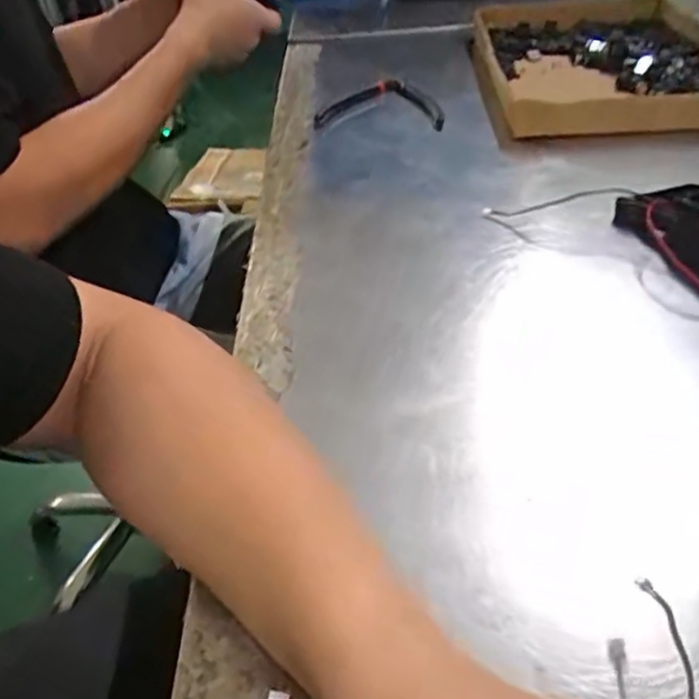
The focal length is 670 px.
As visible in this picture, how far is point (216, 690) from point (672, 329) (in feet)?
1.108

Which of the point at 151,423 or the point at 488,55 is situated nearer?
the point at 151,423

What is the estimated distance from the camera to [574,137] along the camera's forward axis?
2.030 feet

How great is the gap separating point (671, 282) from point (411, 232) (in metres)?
0.190

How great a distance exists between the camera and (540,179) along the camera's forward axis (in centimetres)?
56.4

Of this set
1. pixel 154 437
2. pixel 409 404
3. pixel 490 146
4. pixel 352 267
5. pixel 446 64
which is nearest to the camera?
pixel 154 437

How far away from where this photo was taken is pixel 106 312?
350 mm

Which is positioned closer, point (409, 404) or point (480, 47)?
point (409, 404)

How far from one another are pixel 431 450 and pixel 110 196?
72.2 cm

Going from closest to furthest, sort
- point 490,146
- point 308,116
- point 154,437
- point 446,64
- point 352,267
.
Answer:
1. point 154,437
2. point 352,267
3. point 490,146
4. point 308,116
5. point 446,64

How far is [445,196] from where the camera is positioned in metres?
0.554

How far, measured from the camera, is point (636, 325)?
1.423ft

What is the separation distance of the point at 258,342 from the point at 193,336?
8.7 centimetres

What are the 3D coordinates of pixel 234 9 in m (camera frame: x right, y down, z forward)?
(-0.128, -0.378, 0.726)

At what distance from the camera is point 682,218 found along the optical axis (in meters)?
0.462

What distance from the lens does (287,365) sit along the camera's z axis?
1.371ft

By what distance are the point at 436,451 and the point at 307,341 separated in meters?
0.119

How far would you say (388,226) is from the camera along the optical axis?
1.737ft

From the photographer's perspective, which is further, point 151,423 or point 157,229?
point 157,229

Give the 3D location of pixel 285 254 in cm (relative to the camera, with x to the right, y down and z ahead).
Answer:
(-4.9, -7.3, 51.0)

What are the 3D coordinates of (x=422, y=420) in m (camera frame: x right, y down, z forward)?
(0.040, 0.039, 0.376)

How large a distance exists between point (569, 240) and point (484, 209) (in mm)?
70

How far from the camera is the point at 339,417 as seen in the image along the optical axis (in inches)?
15.02
